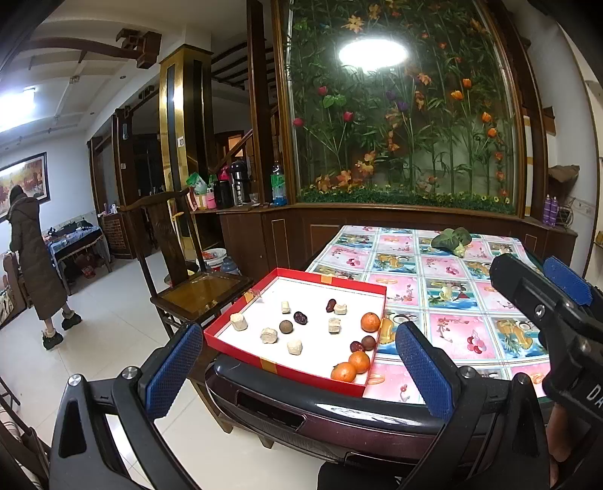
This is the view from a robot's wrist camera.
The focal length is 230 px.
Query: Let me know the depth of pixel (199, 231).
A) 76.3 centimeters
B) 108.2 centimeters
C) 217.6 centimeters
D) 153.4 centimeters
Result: C
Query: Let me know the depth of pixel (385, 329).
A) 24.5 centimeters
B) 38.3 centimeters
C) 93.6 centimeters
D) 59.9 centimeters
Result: B
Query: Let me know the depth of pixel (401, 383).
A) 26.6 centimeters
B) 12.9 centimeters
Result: A
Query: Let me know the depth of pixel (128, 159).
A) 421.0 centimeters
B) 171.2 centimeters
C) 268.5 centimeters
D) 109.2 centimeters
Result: C
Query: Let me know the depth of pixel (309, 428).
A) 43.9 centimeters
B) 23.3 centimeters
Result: B
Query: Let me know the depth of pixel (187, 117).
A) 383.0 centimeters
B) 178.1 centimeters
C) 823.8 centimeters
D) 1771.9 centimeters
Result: B
